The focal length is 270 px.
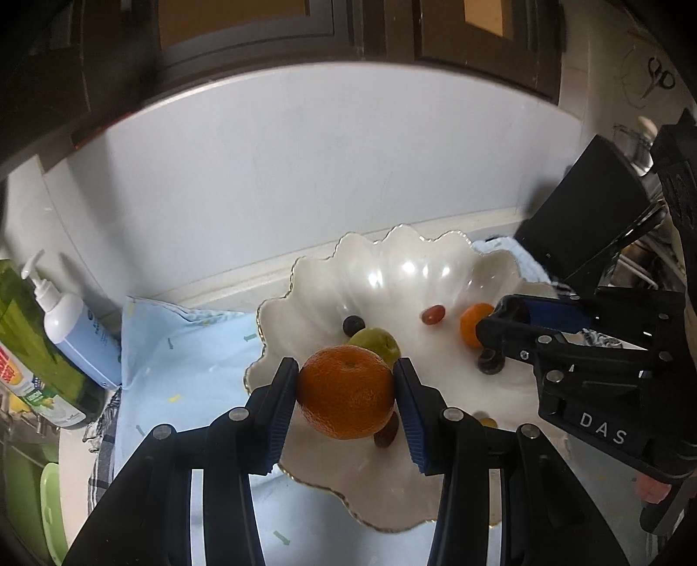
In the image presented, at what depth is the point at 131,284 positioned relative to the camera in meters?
0.224

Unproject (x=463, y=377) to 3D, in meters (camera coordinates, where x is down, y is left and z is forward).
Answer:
(0.076, -0.110, 0.224)

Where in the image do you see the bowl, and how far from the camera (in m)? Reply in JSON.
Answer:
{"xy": [436, 270], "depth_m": 0.283}

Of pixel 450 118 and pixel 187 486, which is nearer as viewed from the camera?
pixel 187 486

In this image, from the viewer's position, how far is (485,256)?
26.4cm

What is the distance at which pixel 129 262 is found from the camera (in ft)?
0.680

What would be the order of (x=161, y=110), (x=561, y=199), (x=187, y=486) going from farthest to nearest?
1. (x=561, y=199)
2. (x=161, y=110)
3. (x=187, y=486)

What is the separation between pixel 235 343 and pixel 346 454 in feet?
0.526

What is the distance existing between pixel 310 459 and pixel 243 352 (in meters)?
0.146

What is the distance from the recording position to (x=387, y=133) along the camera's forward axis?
221mm

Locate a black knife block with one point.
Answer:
[588,217]

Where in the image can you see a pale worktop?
(74, 462)

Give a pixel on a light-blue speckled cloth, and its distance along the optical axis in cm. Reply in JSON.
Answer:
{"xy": [174, 383], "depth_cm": 23.0}

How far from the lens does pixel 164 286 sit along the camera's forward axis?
0.245m

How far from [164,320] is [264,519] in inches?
8.77

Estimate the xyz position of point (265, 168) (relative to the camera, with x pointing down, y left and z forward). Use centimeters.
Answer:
(-11.2, 7.0, 20.9)

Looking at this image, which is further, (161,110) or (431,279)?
(431,279)

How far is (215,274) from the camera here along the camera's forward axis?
0.264 m

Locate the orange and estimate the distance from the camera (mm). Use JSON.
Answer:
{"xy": [346, 392], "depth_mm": 98}

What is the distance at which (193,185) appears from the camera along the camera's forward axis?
0.627ft

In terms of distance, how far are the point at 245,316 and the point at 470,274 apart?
9.84 inches

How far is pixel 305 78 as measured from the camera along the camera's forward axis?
0.162 metres
